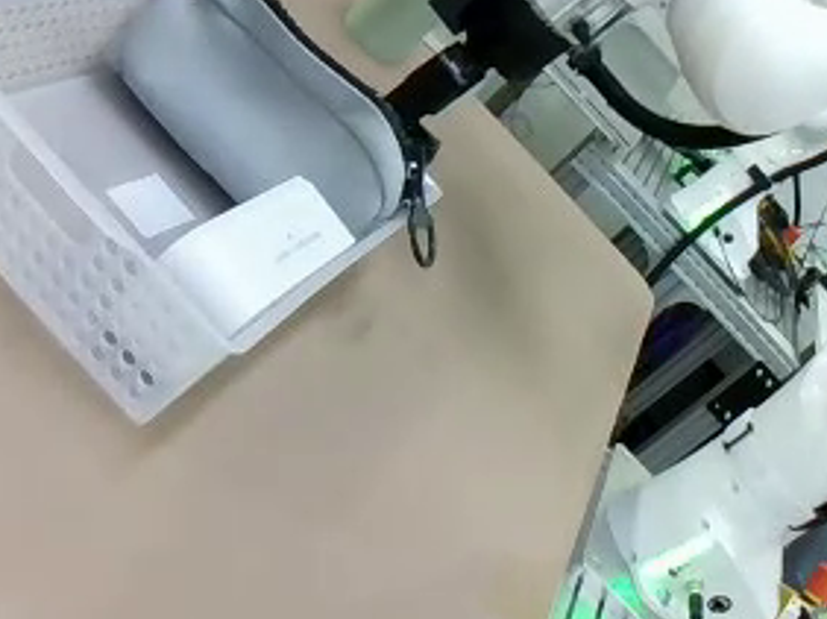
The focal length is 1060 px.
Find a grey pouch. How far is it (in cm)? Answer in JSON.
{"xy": [265, 110], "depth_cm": 61.4}
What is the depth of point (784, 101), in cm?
62.8
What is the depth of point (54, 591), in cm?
38.1
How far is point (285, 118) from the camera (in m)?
0.62
